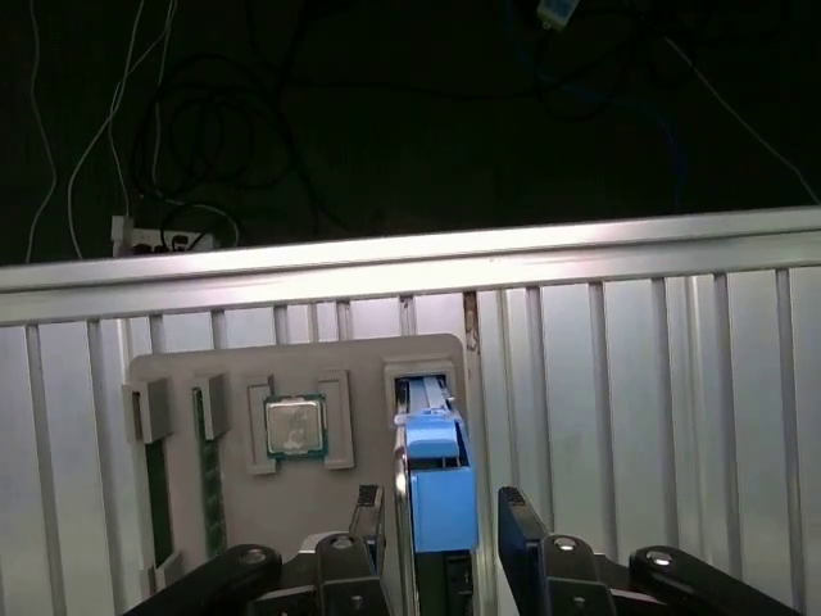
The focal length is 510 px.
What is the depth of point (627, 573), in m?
0.107
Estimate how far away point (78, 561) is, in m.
0.324
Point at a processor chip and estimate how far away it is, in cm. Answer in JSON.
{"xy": [295, 420], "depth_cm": 30.0}
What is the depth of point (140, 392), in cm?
29.0
